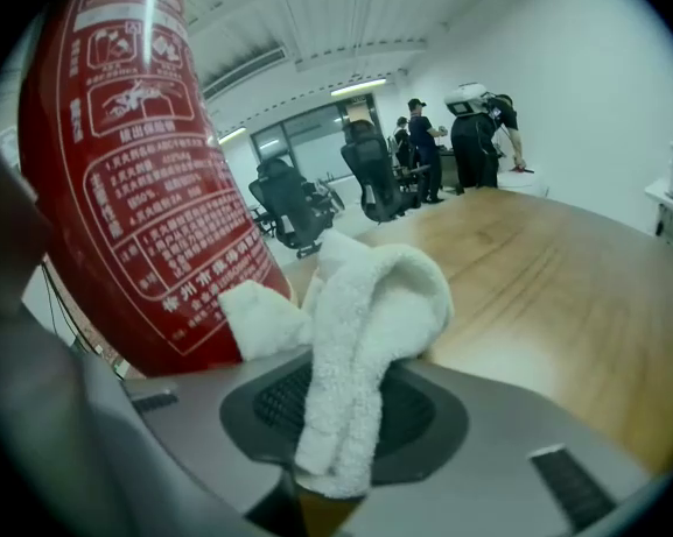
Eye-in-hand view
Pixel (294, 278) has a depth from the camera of 27.7 cm.
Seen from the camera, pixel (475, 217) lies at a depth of 27.6 cm.
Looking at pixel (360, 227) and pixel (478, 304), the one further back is pixel (360, 227).
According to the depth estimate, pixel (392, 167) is 119.5 cm from the camera.
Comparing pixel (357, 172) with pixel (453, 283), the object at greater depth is pixel (357, 172).
